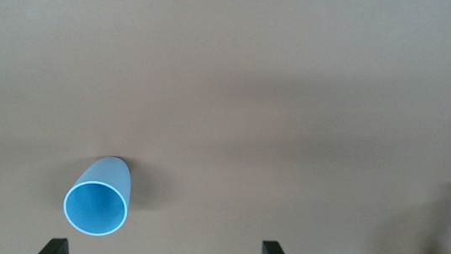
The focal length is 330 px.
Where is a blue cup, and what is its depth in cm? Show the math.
Location: (96, 203)
Endpoints: (76, 228), (128, 170)
Apparent size = √((128 − 76)² + (228 − 170)²) = 78 px
Physical size ≈ 10.5 cm
Distance from the camera = focal length × physical size / apparent size = 330 × 10.5 / 78 = 44.4 cm
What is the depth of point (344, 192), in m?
0.528
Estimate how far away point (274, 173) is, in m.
0.513
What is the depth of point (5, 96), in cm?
46.2
